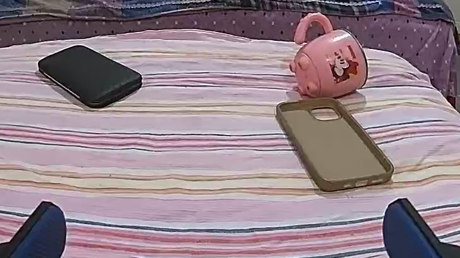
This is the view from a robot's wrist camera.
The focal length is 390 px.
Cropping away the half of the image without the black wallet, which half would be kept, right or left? left
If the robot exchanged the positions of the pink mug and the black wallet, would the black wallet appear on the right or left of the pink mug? right
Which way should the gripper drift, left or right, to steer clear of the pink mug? left
